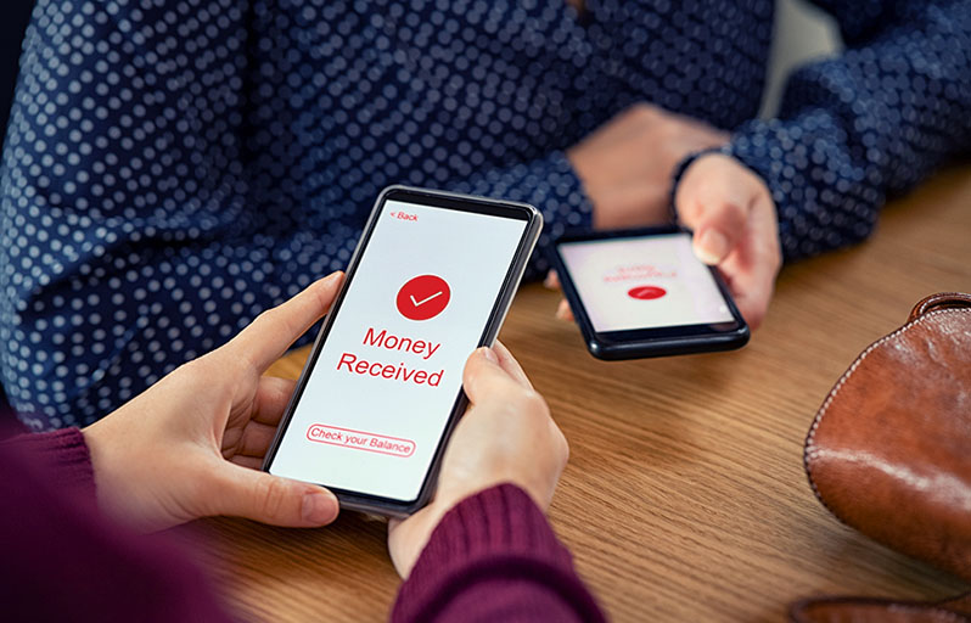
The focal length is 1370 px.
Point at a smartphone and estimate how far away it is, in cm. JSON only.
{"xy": [402, 347], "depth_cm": 59.7}
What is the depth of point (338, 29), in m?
0.78
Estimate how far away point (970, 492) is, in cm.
50.8
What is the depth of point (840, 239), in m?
0.81
